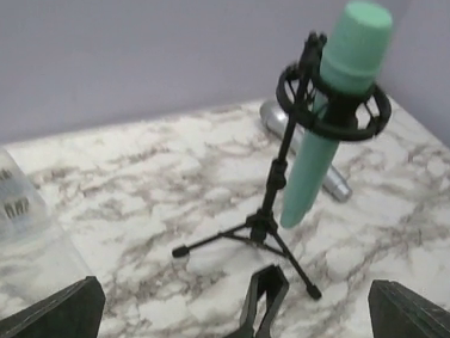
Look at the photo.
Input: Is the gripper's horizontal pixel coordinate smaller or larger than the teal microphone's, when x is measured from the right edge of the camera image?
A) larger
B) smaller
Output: A
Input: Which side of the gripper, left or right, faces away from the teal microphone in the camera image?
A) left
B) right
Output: A
